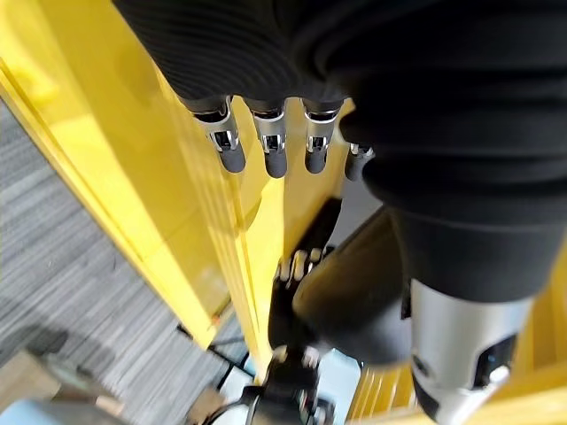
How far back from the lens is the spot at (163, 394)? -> Approximately 1.42 metres
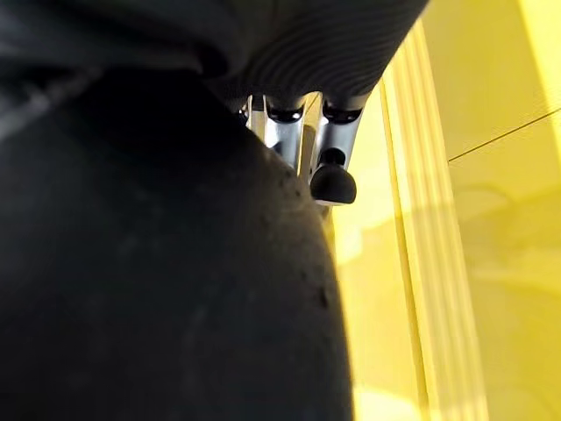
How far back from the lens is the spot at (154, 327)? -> Approximately 0.04 metres
